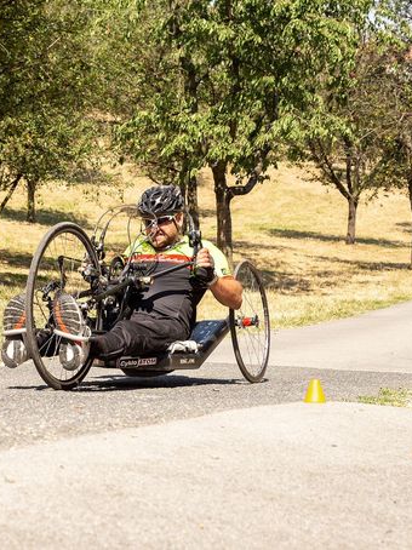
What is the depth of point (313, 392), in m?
8.305
